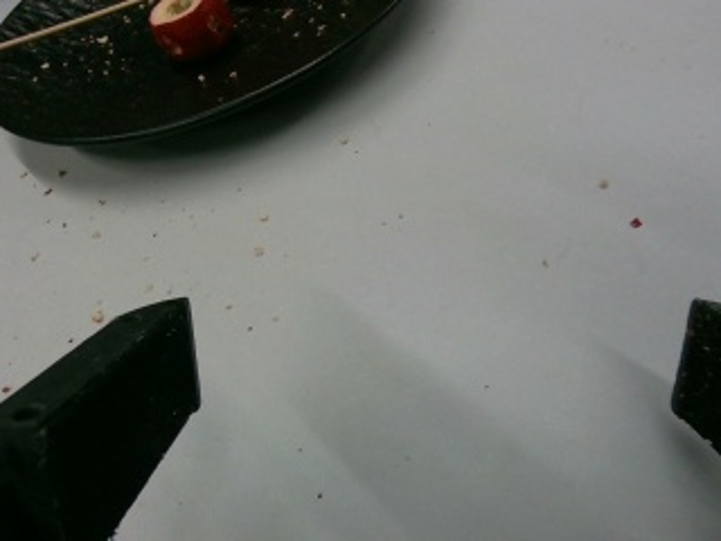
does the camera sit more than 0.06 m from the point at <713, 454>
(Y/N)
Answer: Y
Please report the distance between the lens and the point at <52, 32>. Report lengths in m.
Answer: 0.238 m
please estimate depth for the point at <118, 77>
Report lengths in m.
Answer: 0.213 m
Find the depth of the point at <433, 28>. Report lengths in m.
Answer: 0.196 m
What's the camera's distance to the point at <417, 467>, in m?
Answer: 0.106 m
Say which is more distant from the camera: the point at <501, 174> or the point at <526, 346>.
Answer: the point at <501, 174>
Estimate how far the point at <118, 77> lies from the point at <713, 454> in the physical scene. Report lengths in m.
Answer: 0.242 m
